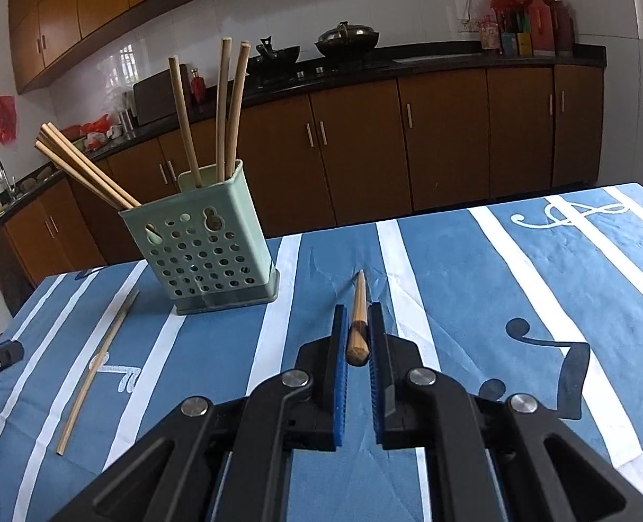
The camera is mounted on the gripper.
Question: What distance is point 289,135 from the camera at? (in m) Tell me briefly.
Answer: Measured from the camera, point 289,135 is 1.34 meters away.

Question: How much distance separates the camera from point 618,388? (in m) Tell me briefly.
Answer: The picture puts point 618,388 at a depth of 0.16 meters.

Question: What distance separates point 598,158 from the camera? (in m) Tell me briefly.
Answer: The picture puts point 598,158 at a depth of 1.25 meters.

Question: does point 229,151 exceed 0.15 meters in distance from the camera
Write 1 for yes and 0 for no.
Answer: 1

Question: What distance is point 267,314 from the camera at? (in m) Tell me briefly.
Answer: The distance between the lens and point 267,314 is 0.33 meters.

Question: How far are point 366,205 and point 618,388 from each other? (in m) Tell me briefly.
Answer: Going straight from point 366,205 to point 618,388 covers 1.41 meters.

